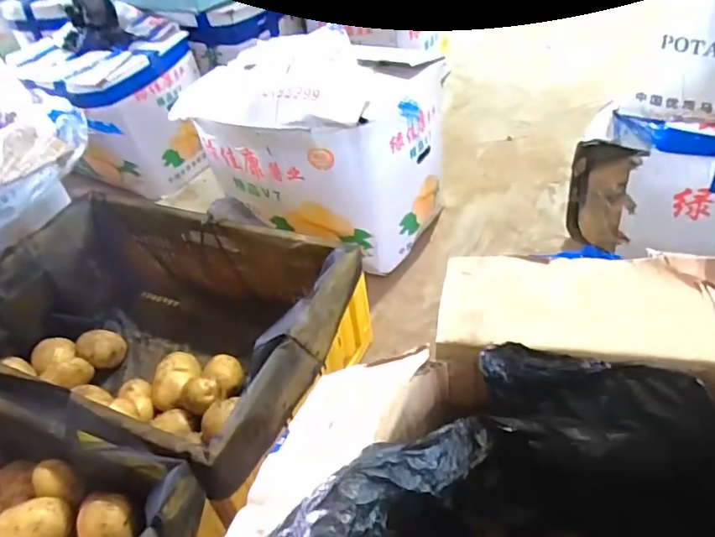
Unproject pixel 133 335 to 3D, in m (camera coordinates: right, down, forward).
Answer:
(-0.422, 0.125, 1.006)

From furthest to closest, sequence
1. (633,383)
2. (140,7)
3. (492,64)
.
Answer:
(492,64) → (140,7) → (633,383)

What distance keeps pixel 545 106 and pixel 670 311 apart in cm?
112.1

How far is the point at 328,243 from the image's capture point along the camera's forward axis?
0.850 m

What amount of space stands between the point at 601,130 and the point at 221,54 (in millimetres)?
1001

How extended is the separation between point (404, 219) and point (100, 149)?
778 millimetres

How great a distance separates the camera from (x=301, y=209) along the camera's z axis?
101.5 centimetres

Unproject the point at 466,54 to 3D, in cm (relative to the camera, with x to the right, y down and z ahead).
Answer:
(37.3, -73.5, 183.5)

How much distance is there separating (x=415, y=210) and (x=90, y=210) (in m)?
0.626

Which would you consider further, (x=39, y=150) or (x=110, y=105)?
(x=110, y=105)

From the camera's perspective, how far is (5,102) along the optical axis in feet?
3.785

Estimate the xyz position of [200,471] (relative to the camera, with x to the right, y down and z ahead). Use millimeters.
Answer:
(-169, 220, 578)

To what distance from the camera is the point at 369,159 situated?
3.011ft

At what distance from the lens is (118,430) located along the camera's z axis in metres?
0.618

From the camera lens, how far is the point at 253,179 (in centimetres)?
102.2

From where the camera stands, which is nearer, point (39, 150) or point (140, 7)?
point (39, 150)

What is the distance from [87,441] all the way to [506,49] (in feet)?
5.487

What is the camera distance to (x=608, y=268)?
54.8 centimetres

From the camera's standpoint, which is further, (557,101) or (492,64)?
(492,64)

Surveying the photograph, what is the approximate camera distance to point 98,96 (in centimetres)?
120.9

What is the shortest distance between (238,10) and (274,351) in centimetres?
105.3

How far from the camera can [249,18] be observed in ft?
4.607

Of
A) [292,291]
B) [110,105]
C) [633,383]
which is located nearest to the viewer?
[633,383]
